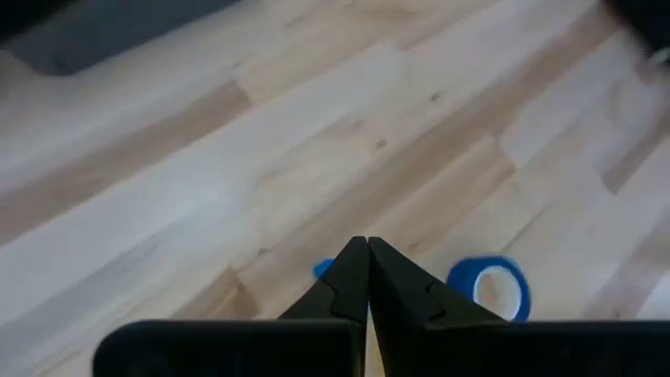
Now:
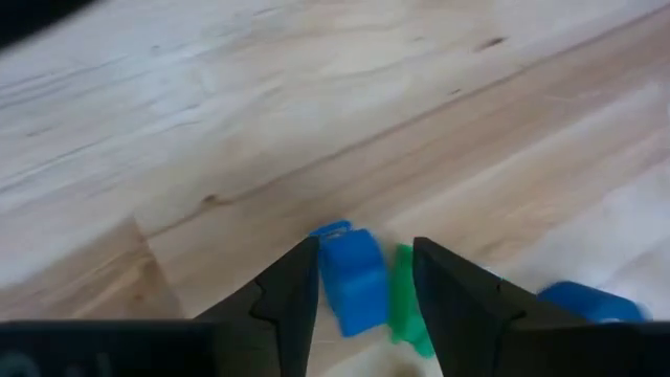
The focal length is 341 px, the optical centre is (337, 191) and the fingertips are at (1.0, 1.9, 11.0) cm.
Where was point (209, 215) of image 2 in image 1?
[262, 258]
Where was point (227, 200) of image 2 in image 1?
[269, 249]
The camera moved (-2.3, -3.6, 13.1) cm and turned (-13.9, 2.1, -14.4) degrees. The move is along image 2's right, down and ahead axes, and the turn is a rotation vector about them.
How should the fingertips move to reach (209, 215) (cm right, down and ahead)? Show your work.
In image 1: (262, 258)
Lens distortion: small
Without the rotation = (262, 258) rotated by (13.9, -2.1, 14.4) degrees = (246, 153)
Disparity in y = 153 − 215 = -62 px
Pixels from centre = 153 − 191 = -38 px
Depth = (focal length × move down − pixels from centre × move ahead) / disparity = (341 × (-3.6) − (-38) × 13.1) / (-62) = (-1227.6 − (-497.8)) / (-62) = -729.8 / (-62) = 11.8 cm
Right of the camera = (x − centre x) × depth / focal length = (209 − 337) × 11.8 / 341 = -4.4 cm
Down from the camera = (y − centre y) × depth / focal length = (215 − 191) × 11.8 / 341 = 0.8 cm
From the fingertips = (right, down, depth) − fingertips = (-4.4, 0.8, 11.8) − (1.0, 1.9, 11.0) = (-5.4, -1.1, 0.8) cm
Would closing now pinch that exact spot? no
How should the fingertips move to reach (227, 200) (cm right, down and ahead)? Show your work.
In image 1: (269, 249)
Lens distortion: small
Without the rotation = (269, 249) rotated by (13.9, -2.1, 14.4) degrees = (254, 146)
Disparity in y = 146 − 200 = -54 px
Pixels from centre = 146 − 191 = -45 px
Depth = (focal length × move down − pixels from centre × move ahead) / disparity = (341 × (-3.6) − (-45) × 13.1) / (-54) = (-1227.6 − (-589.5)) / (-54) = -638.1 / (-54) = 11.8 cm
Right of the camera = (x − centre x) × depth / focal length = (227 − 337) × 11.8 / 341 = -3.8 cm
Down from the camera = (y − centre y) × depth / focal length = (200 − 191) × 11.8 / 341 = 0.3 cm
From the fingertips = (right, down, depth) − fingertips = (-3.8, 0.3, 11.8) − (1.0, 1.9, 11.0) = (-4.8, -1.6, 0.8) cm
Would closing now pinch that exact spot? maybe
